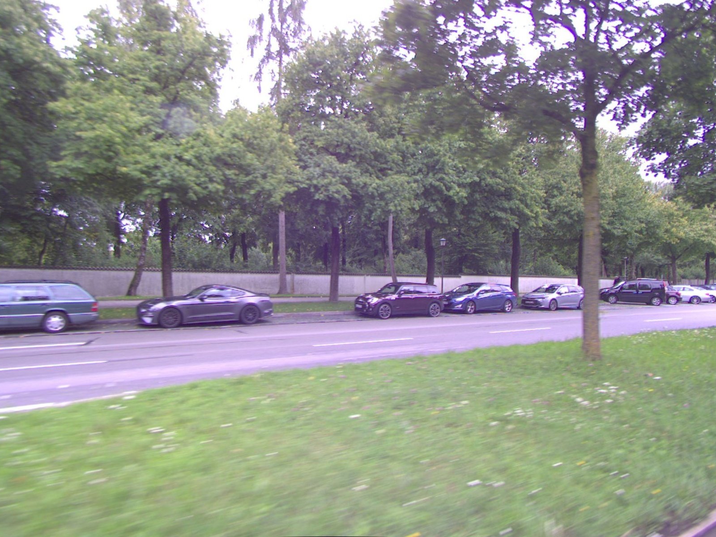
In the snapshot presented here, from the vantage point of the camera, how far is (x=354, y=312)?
19247 mm

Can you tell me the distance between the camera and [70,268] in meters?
24.8

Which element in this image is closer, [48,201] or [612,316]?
[612,316]

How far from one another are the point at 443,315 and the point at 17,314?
14730 millimetres

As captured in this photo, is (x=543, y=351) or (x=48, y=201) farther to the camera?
(x=48, y=201)

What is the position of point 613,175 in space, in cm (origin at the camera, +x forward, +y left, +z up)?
(3060, -1716, 601)

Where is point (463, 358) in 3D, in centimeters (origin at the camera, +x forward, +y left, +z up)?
(714, -168, -138)

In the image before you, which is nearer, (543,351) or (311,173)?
(543,351)

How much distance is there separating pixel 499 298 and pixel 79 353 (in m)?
19.4

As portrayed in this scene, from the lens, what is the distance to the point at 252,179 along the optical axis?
14789mm

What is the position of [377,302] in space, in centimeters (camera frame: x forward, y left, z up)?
(1869, -80, -137)

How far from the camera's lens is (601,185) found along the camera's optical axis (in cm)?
2652

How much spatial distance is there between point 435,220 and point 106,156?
59.5 feet

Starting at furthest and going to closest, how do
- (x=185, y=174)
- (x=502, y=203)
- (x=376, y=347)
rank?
1. (x=502, y=203)
2. (x=185, y=174)
3. (x=376, y=347)

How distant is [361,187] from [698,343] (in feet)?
42.3

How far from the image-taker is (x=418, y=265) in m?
43.4

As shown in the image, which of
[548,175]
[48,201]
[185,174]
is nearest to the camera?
[185,174]

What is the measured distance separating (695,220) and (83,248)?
168 ft

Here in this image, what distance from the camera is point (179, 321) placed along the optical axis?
49.1 ft

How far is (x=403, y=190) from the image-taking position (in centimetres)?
1968

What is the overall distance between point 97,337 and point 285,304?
9.49m

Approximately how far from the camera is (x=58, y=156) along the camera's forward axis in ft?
47.7

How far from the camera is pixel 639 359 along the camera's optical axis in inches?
262
